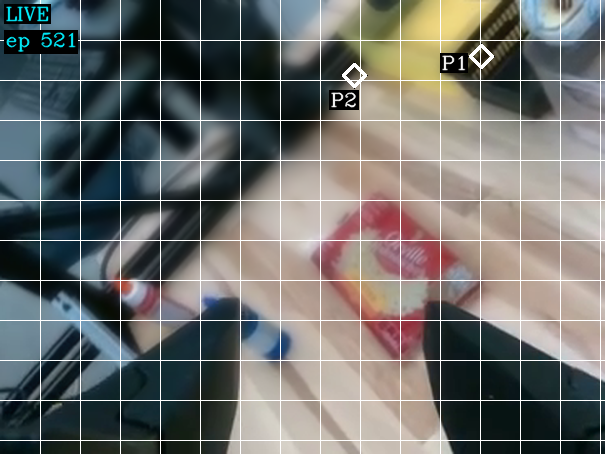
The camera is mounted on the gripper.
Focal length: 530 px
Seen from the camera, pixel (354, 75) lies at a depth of 729mm.
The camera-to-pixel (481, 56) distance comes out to 571mm.
